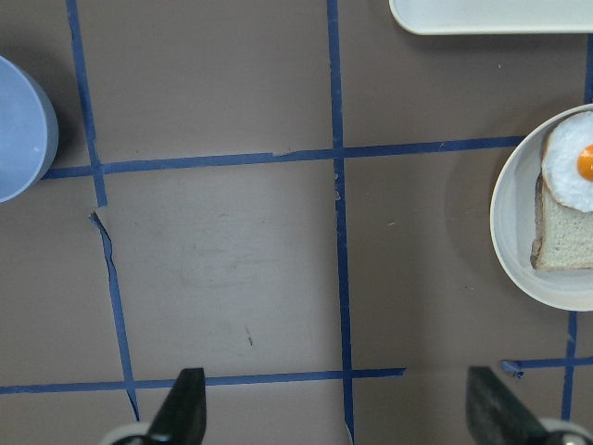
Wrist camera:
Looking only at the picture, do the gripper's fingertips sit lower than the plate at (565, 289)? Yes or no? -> Yes.
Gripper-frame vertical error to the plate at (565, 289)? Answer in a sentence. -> For the arm to point straight at the plate at (565, 289), its up/down shift in the end effector's frame is 0.040 metres down.
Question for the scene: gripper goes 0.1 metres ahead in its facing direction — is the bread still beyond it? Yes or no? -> Yes.
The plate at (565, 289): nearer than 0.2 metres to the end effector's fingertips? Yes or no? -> No.
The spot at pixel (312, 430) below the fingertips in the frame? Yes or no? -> Yes.
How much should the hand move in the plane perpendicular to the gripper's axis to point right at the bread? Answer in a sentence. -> To aim the arm at the bread, jog it 0.242 metres right and 0.008 metres up.
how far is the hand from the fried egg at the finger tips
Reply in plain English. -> Straight-line range from the fingertips to the fried egg: 0.348 metres.
